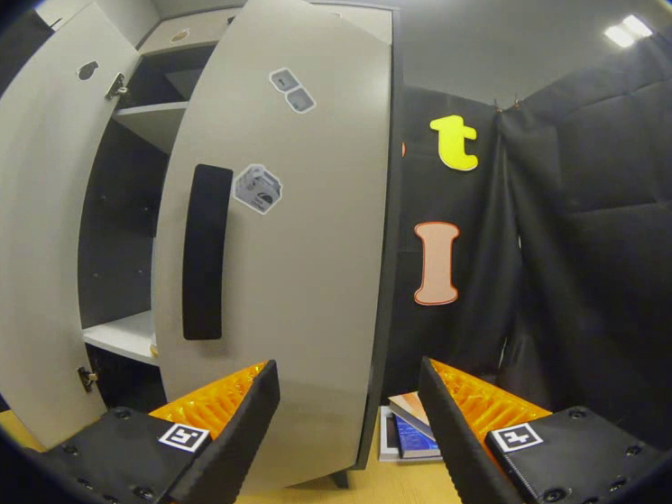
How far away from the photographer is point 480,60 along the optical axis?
0.871 metres

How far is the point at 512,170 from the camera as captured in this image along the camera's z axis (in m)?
0.885

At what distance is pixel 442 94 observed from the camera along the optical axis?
98.2cm

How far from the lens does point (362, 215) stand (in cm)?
31.3

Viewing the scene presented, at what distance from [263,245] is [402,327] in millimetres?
717

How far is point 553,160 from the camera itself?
2.217ft

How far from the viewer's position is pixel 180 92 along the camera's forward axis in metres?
0.574

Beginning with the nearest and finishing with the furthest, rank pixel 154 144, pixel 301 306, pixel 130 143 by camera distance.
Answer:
pixel 301 306
pixel 130 143
pixel 154 144

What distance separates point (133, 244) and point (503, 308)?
111.0cm

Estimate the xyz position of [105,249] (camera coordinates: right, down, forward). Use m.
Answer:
(-0.456, -0.001, 0.434)

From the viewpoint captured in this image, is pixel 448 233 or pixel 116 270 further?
pixel 448 233

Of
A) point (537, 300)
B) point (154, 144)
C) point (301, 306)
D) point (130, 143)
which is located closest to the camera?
point (301, 306)

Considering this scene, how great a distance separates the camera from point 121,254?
49.1 centimetres

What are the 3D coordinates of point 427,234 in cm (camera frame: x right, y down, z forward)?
(29.3, -6.2, 89.5)

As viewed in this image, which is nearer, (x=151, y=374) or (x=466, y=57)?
(x=151, y=374)

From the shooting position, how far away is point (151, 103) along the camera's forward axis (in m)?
0.480

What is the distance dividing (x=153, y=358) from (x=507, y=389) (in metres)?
1.044

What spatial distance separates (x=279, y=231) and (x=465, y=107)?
44.19 inches

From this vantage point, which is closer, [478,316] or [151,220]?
[151,220]

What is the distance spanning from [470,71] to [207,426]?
57.67 inches

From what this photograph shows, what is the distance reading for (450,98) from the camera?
0.979 m

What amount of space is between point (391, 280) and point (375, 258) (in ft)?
0.116

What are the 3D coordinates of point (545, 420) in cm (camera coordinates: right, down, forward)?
(6.9, 6.6, 6.1)
